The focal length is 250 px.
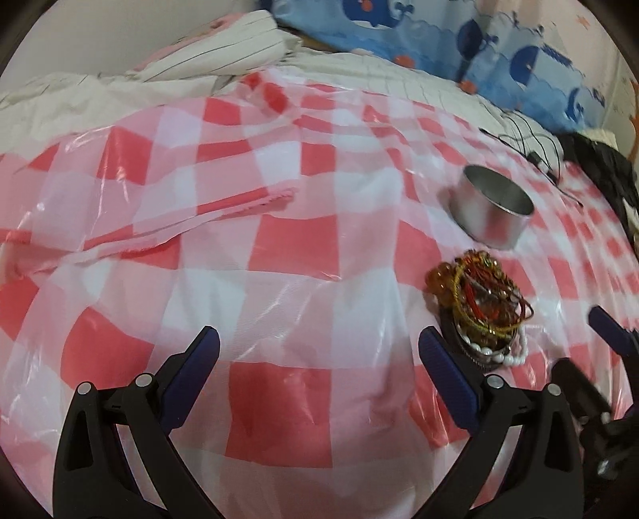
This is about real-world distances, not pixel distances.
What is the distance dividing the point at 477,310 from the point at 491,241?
11.5cm

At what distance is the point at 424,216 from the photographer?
21.4 centimetres

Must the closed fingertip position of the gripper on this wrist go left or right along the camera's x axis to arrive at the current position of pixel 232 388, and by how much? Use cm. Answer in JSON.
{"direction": "left", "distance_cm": 4.4}

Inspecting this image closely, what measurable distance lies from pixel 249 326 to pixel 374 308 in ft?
0.230

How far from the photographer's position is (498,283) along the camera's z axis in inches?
5.83

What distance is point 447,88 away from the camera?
2.016 feet

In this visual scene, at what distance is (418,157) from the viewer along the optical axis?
285 mm

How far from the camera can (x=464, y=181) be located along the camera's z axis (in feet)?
0.699

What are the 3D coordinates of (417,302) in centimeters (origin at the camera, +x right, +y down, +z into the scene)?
(6.5, 2.8, 15.2)

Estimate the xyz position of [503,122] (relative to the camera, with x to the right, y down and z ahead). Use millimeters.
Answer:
(608, -451, 540)

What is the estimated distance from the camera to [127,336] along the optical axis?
0.113 metres

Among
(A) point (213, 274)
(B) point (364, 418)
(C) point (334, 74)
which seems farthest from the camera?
(C) point (334, 74)

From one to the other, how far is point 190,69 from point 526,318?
0.652 metres

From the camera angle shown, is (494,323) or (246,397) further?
(494,323)

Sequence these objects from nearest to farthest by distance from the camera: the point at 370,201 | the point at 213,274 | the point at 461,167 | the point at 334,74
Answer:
1. the point at 213,274
2. the point at 370,201
3. the point at 461,167
4. the point at 334,74

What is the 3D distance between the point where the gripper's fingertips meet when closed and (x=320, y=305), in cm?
1.2

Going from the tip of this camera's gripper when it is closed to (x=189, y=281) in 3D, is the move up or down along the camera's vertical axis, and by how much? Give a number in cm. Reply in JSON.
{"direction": "up", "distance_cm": 2.1}

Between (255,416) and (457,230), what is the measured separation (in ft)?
0.768

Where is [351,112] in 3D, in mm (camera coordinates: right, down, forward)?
(55, -242, 349)

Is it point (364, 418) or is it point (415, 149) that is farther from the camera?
point (415, 149)

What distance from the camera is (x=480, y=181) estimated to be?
249mm

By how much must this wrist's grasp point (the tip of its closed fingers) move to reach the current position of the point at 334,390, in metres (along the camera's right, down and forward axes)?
(0.008, 0.032, -0.017)

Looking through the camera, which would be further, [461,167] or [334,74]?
[334,74]

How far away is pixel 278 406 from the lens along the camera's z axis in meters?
0.107

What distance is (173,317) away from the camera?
0.430ft

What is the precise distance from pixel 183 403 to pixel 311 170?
0.202m

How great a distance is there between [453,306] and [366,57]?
2.956 feet
